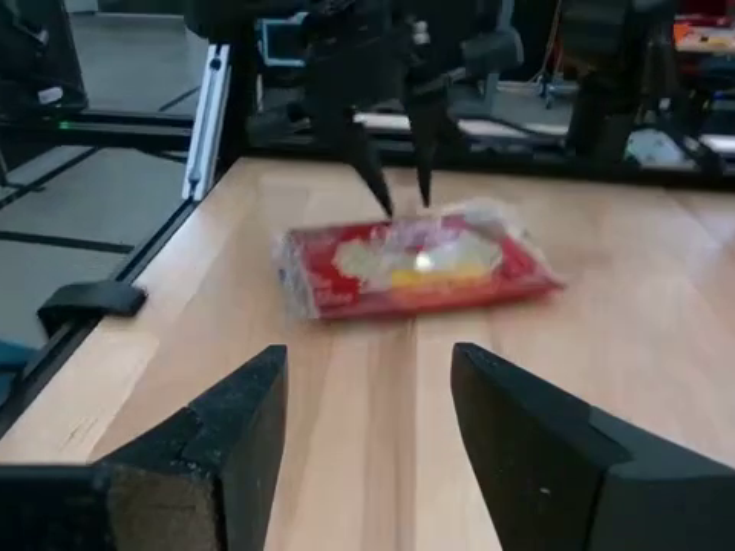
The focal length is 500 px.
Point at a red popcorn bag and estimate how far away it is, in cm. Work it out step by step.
Location: (452, 259)
Edge pixels: (282, 282), (534, 246)
Apparent size = √((534 - 282)² + (282 - 246)²) = 255 px
True size ≈ 17.3 cm
Distance = focal length · true size / apparent size = 500 · 17.3 / 255 = 33.9 cm
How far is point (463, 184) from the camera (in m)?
0.457
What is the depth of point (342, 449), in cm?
21.4
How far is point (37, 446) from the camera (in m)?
0.213
